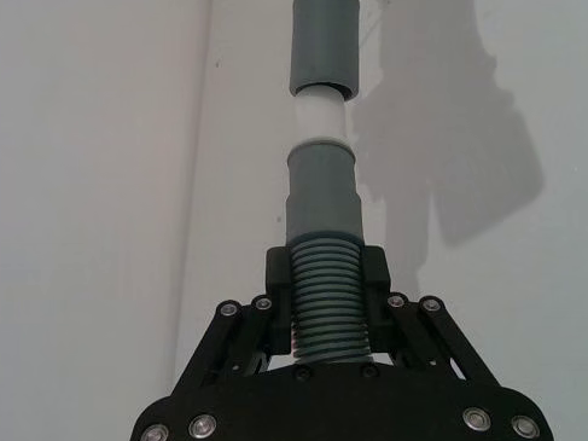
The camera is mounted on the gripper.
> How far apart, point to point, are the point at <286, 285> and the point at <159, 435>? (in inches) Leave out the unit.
2.4
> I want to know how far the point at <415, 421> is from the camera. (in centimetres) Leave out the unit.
10.8
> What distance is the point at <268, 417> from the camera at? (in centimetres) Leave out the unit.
11.1
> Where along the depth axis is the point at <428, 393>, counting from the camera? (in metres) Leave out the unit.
0.114
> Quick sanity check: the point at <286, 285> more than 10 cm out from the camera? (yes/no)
yes
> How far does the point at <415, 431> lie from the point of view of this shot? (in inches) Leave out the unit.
4.2
